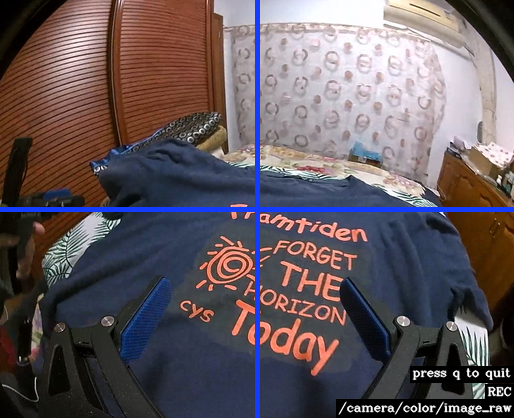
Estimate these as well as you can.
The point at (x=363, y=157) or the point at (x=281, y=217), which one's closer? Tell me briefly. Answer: The point at (x=281, y=217), I think.
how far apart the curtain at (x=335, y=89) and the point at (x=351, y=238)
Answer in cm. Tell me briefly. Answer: It's about 207.1cm.
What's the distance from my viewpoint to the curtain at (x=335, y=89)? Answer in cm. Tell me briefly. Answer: Estimated at 173.7cm.
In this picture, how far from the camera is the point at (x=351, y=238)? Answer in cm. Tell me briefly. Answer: About 25.4cm from the camera.
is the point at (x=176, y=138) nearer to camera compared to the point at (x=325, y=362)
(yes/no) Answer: No
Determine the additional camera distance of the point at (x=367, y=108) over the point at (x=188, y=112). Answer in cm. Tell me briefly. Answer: My estimate is 47.3cm.
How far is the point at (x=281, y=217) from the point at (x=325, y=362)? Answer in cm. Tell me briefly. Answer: Around 21.2cm, point to point.
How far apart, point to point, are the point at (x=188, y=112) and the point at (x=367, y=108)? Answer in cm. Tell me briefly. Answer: It comes to 167.1cm.
